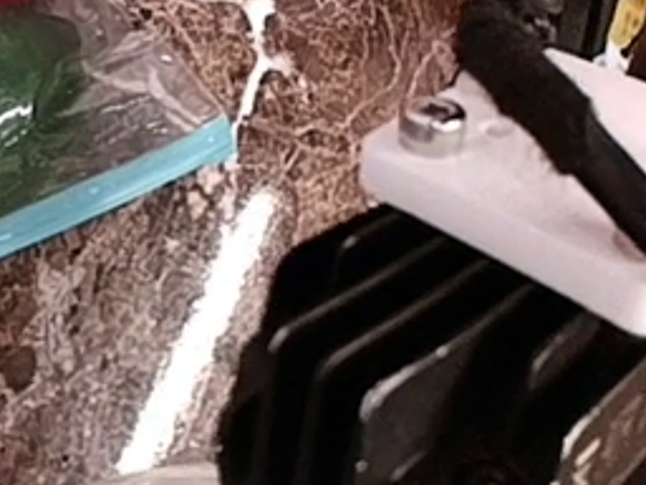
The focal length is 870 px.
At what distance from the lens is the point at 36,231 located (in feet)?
0.882

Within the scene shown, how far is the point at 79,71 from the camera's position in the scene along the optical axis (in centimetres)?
25.9

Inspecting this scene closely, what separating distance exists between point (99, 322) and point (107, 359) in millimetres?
14

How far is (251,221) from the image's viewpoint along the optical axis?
35.2 centimetres

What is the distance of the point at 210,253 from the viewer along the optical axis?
0.339 metres

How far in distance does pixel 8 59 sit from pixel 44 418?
5.04 inches

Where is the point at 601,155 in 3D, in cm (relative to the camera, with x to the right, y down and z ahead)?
(2.8, -0.8, 8.3)

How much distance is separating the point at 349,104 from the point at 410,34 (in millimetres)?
60

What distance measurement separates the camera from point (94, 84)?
27.4 centimetres

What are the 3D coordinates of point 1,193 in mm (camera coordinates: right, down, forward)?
(-98, -15, 251)

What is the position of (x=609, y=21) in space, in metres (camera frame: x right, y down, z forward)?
(0.186, -0.138, 0.523)

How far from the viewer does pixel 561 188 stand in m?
0.083

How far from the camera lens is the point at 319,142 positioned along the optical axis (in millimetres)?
378

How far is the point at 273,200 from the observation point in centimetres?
35.9

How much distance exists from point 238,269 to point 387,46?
14.1cm

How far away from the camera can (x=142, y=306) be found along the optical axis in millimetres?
319
